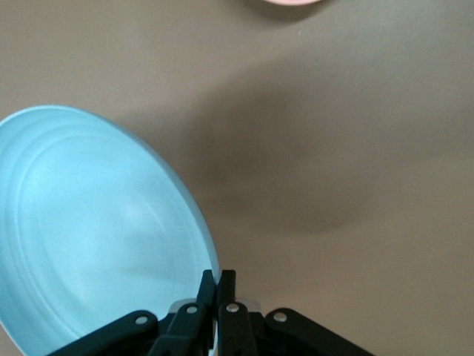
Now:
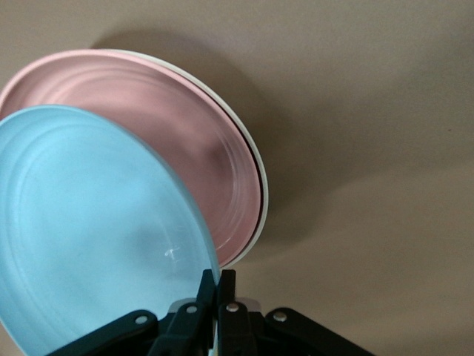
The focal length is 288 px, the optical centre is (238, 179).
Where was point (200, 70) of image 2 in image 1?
hidden
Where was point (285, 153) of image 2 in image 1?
hidden
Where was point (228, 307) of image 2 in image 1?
on the gripper
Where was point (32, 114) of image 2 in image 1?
moved
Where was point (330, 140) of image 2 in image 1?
hidden
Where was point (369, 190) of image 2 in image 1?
hidden
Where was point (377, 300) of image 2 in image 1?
hidden
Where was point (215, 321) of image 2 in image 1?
on the gripper
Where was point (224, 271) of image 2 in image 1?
on the gripper
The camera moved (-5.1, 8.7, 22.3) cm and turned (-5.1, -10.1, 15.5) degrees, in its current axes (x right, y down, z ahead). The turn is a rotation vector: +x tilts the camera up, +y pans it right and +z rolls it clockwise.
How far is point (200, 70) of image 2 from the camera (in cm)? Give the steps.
Same point in image 1: hidden, so can't triangulate
Depth by eye ≈ 18.9 cm
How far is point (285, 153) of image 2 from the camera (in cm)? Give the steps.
Same point in image 1: hidden, so can't triangulate
Depth by eye ≈ 20.6 cm
